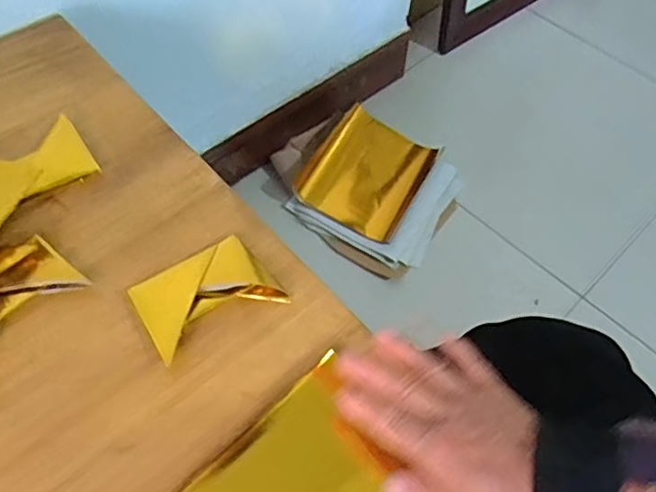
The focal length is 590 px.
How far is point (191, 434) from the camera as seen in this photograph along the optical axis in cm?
40.2

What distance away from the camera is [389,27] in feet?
3.63

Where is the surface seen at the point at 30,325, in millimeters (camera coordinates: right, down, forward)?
(-220, 59, 446)

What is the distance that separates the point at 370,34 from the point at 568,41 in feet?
1.58

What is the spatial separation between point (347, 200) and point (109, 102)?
546mm

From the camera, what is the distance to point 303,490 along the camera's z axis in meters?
0.38

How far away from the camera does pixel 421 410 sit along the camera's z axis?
34.9 cm

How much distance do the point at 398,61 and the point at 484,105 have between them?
26.7 centimetres

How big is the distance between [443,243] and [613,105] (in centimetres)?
59.5

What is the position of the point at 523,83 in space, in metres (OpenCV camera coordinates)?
(0.439, -0.364, 1.306)

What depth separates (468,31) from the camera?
1.26 metres

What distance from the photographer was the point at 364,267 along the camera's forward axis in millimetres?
1014

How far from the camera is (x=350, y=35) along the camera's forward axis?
3.460ft

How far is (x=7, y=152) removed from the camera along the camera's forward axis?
535 mm

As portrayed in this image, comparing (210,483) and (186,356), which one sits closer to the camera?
(210,483)

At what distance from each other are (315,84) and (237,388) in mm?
783

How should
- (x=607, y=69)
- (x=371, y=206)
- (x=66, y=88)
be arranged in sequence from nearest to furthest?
(x=66, y=88) → (x=371, y=206) → (x=607, y=69)

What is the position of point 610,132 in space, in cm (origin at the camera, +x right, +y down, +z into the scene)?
(64.4, -25.8, 131.7)

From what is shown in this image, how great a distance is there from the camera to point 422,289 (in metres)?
1.00

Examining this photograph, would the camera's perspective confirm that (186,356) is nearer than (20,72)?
Yes

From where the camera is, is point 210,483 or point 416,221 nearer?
point 210,483

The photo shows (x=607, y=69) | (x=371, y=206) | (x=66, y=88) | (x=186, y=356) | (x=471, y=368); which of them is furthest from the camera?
(x=607, y=69)

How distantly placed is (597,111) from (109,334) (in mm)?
1219
